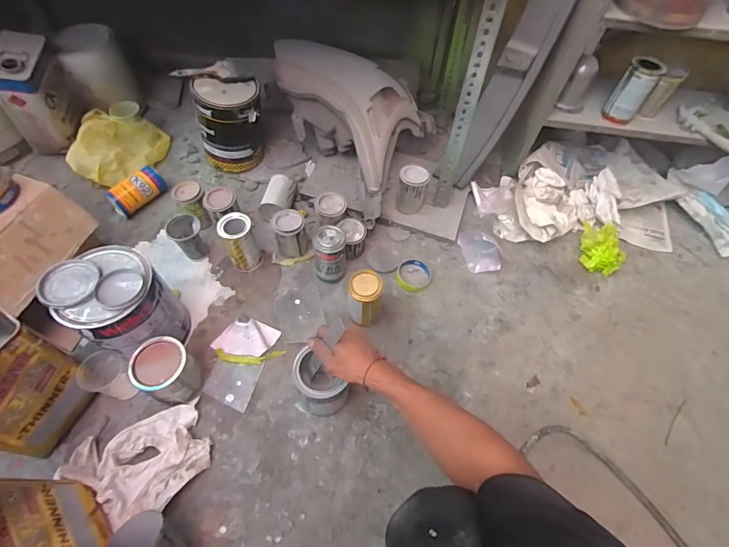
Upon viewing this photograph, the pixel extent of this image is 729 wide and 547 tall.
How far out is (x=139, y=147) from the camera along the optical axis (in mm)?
1114

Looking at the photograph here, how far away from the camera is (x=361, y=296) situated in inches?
29.86

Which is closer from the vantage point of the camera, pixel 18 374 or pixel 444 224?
pixel 18 374

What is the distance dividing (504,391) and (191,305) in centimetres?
70.9

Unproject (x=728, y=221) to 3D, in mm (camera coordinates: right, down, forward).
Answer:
(1002, -143, 1066)

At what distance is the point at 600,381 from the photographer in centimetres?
82.8

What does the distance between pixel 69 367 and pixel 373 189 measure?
703 millimetres

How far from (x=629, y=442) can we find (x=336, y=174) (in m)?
0.906

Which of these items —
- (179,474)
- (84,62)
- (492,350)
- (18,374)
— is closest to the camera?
(18,374)

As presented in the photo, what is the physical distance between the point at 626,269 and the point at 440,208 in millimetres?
506

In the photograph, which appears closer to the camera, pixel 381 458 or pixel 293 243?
pixel 381 458

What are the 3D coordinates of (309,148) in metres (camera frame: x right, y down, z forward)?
(-0.163, -0.373, 1.159)

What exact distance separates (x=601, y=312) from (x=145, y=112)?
1.444 metres

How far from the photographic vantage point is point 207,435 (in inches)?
29.05

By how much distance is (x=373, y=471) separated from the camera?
71.2 cm

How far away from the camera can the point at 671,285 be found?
99.0 cm

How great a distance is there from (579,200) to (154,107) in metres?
1.323

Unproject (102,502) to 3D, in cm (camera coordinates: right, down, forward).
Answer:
(-44.4, 38.7, 65.5)

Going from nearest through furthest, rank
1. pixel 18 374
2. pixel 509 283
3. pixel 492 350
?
pixel 18 374
pixel 492 350
pixel 509 283

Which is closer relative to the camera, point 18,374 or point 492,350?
point 18,374

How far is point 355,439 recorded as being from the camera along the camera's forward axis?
0.740 meters

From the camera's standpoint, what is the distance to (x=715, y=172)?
3.505 ft

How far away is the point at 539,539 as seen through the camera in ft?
0.847
